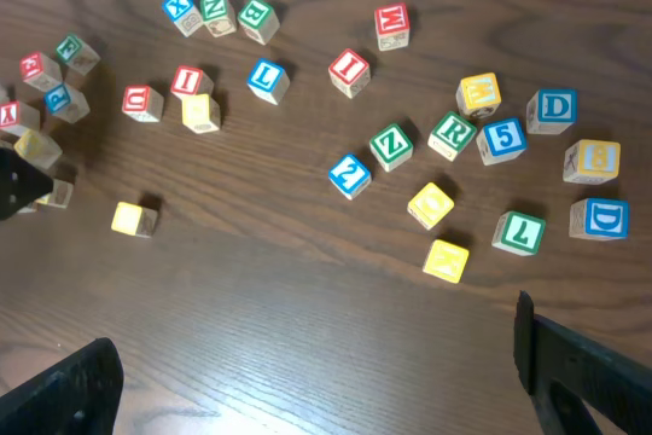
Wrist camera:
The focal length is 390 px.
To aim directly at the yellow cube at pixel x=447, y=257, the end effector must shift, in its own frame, down.
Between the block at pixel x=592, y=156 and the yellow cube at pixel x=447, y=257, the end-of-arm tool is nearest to the yellow cube.
